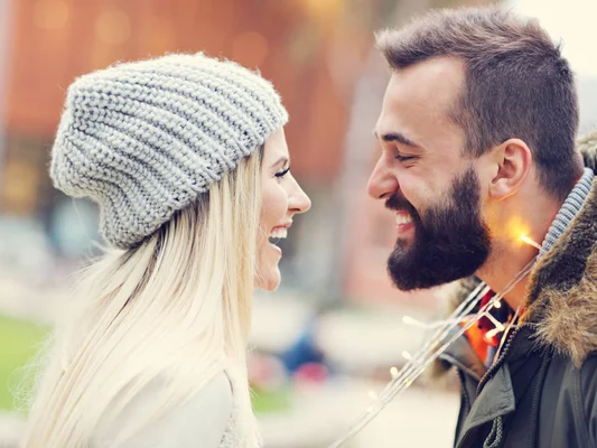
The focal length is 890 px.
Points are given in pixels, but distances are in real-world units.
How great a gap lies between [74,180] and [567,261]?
1.51 metres

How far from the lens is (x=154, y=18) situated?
29.4 metres

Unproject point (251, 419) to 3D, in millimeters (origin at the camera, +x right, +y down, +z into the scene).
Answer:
(-129, 537, 2443)

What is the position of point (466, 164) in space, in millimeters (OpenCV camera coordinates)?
(581, -207, 3081)

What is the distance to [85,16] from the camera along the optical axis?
1118 inches

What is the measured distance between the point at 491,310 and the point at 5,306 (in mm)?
13794

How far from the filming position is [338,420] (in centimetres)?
828

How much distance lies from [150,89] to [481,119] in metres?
1.14

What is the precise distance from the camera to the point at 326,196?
33.6 metres

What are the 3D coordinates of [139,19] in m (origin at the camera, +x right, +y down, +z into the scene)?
(-5.21, -6.70, 29.13)

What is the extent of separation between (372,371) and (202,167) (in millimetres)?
10041

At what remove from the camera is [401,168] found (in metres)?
3.20

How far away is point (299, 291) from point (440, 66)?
23.9 meters

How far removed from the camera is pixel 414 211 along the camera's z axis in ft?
10.4

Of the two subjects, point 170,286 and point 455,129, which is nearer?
point 170,286

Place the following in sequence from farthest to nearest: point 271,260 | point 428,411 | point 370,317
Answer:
point 370,317 → point 428,411 → point 271,260

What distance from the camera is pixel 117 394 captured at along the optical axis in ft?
7.66

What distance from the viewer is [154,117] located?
2.61 meters

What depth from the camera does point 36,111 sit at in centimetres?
2753

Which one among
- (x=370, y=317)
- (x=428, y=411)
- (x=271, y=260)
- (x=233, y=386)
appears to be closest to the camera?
(x=233, y=386)

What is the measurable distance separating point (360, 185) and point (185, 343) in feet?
68.9

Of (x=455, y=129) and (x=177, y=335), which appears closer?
(x=177, y=335)
